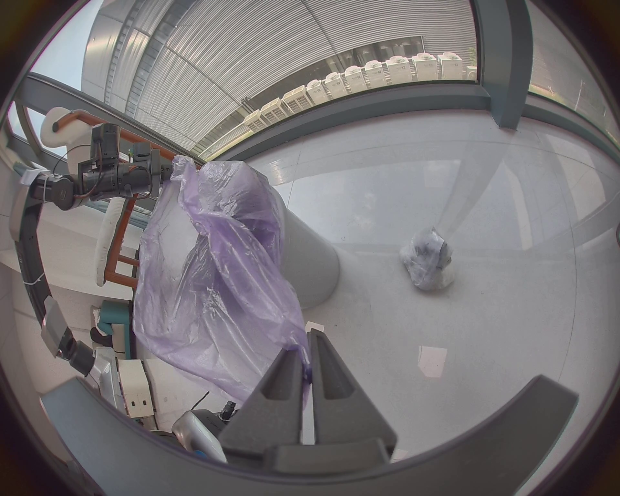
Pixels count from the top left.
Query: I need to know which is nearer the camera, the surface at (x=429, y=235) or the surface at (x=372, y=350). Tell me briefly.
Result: The surface at (x=429, y=235) is closer.
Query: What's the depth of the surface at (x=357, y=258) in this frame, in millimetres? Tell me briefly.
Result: Around 367 millimetres.
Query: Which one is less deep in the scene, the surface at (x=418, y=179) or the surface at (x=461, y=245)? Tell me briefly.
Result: The surface at (x=461, y=245) sits closer.
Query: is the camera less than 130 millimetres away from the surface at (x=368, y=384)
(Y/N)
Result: N
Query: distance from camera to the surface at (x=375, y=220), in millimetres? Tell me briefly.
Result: It's roughly 366 millimetres from the lens.
